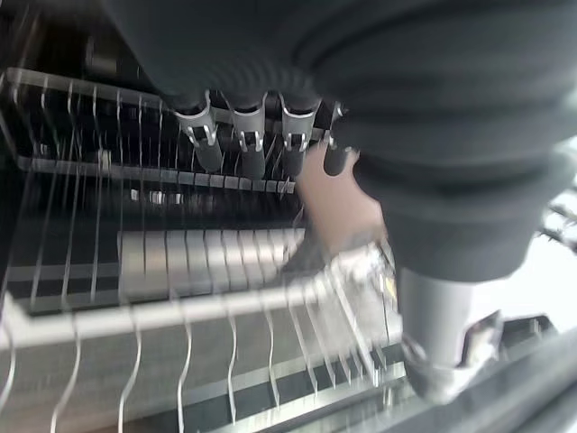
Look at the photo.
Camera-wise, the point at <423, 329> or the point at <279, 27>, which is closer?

The point at <279, 27>.

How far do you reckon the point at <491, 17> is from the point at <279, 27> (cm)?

3.4 centimeters.

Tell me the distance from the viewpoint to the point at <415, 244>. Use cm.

7.4 centimeters.

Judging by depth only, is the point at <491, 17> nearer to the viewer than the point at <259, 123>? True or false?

True.

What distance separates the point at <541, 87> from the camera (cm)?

4.3 centimeters.

